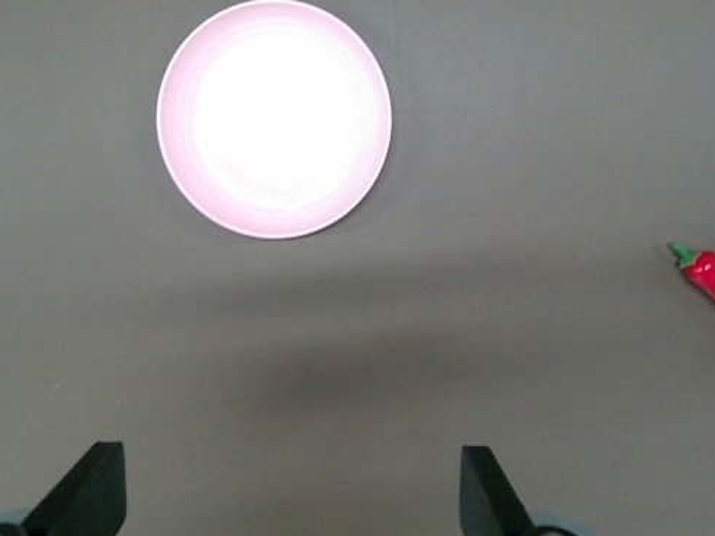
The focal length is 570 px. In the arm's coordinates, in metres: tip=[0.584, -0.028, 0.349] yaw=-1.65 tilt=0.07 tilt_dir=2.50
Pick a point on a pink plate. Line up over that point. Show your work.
Pink plate: pixel (275, 103)
Where the gripper would land: (334, 252)
Gap right in the image ≈ -0.047 m
Gap up in the image ≈ 0.131 m
Image right, in the arm's axes = (cos(yaw), sin(yaw)) = (cos(-1.65), sin(-1.65)) = (-0.079, -0.997)
Image up, in the arm's axes = (-sin(yaw), cos(yaw)) = (0.997, -0.079)
Move = gap right × image right + gap up × image up = -0.047 × (-0.079, -0.997) + 0.131 × (0.997, -0.079) = (0.134, 0.037) m
New position = tip + move = (0.584, -0.028) + (0.134, 0.037) = (0.718, 0.009) m
Length of the move = √(0.134² + 0.037²) = 0.139 m
Lined up to begin with (within 0.02 m)? 0.139 ≥ 0.02, so no
